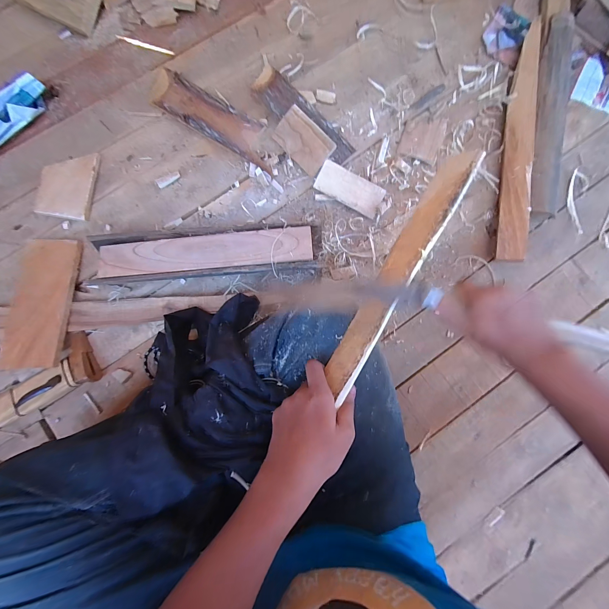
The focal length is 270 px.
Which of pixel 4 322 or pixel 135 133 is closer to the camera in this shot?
pixel 4 322

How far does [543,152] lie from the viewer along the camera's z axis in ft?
1.758

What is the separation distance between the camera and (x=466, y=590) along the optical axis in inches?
19.49

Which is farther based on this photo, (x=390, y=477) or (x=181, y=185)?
(x=181, y=185)

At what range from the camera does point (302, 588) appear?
0.830 ft

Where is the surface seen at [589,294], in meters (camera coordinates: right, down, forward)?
(0.577, -0.020, 0.542)

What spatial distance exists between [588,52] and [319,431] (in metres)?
1.002

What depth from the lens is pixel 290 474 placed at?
250 mm

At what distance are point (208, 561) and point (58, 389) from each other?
1.502 feet

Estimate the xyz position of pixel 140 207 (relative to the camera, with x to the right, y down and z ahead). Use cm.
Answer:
(-33.5, -19.9, 54.5)

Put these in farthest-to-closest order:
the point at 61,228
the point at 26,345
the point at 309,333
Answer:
1. the point at 61,228
2. the point at 26,345
3. the point at 309,333

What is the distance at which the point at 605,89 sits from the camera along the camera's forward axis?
59.6cm

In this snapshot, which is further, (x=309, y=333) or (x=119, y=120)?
(x=119, y=120)

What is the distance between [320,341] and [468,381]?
14.62 inches

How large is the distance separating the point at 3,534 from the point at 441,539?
0.646 meters

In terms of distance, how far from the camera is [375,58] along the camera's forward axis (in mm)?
597

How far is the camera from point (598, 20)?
591 millimetres

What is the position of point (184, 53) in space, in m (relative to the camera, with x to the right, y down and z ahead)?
(-0.258, -0.538, 0.574)

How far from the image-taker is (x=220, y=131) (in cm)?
54.4

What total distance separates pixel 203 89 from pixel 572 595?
1232 mm

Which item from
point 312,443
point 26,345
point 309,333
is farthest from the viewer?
point 26,345

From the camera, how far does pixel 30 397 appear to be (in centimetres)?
48.6

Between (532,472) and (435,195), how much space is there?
563 mm
